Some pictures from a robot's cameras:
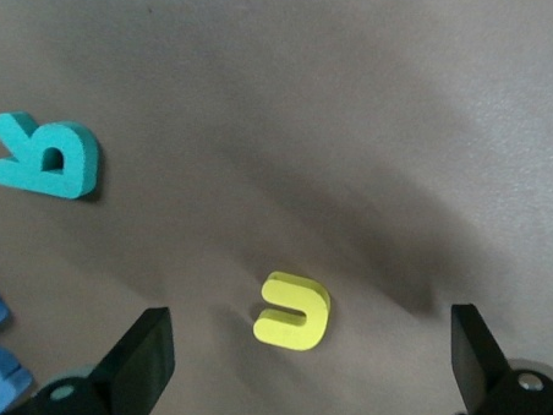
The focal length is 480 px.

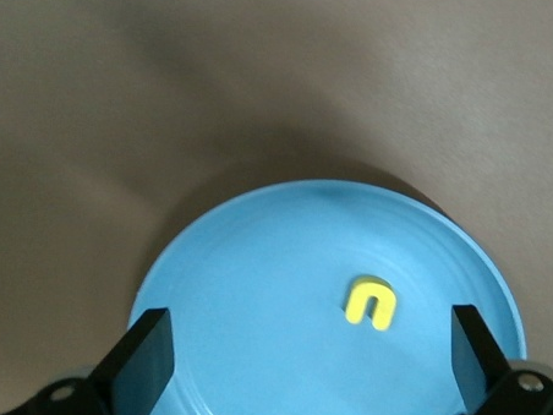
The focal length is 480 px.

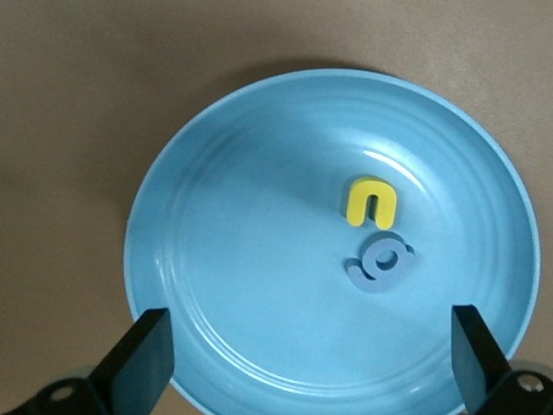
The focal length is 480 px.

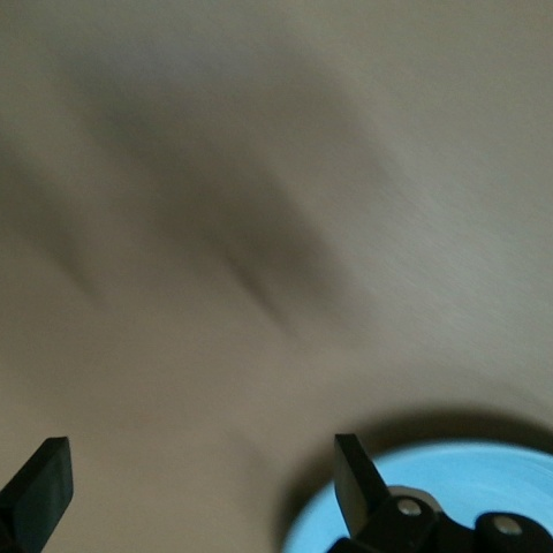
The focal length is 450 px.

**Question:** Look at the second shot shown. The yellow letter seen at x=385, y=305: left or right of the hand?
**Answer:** Right

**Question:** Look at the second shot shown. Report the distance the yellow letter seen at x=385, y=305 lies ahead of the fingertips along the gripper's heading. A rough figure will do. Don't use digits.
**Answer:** Seven centimetres

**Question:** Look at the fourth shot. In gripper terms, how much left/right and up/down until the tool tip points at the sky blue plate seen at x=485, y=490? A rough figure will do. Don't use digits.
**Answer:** Right by fourteen centimetres, then down by six centimetres

